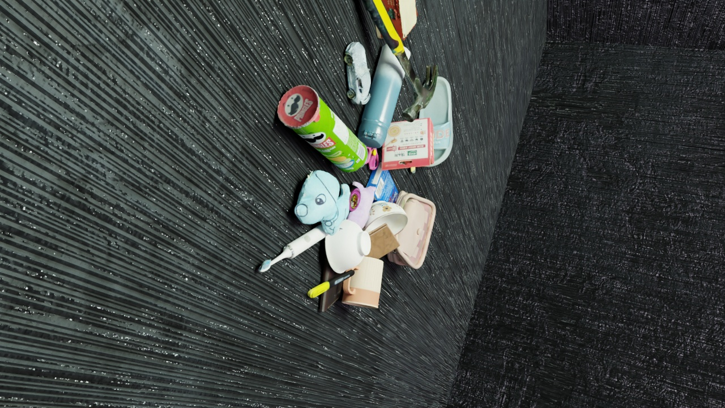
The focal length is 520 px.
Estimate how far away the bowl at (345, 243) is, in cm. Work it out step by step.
Edges: (330, 266), (368, 233)
Physical size parallel to the image plane ≈ 10.5 cm
Size in the image = sqrt((368 - 330)^2 + (266 - 233)^2) = 50 px
Depth = focal length * physical size / size in the image = 520 * 10.5 / 50 = 109.2 cm
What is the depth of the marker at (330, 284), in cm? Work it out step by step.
Edges: (307, 296), (355, 269)
Physical size parallel to the image plane ≈ 11.3 cm
Size in the image = sqrt((355 - 307)^2 + (296 - 269)^2) = 55 px
Depth = focal length * physical size / size in the image = 520 * 11.3 / 55 = 106.8 cm
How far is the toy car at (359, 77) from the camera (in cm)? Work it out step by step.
Edges: (354, 41), (360, 104)
Physical size parallel to the image plane ≈ 12.3 cm
Size in the image = sqrt((360 - 354)^2 + (104 - 41)^2) = 63 px
Depth = focal length * physical size / size in the image = 520 * 12.3 / 63 = 101.5 cm
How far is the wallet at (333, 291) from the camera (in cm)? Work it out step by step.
Edges: (324, 256), (319, 311)
Physical size parallel to the image plane ≈ 12.0 cm
Size in the image = sqrt((324 - 319)^2 + (311 - 256)^2) = 55 px
Depth = focal length * physical size / size in the image = 520 * 12.0 / 55 = 113.5 cm
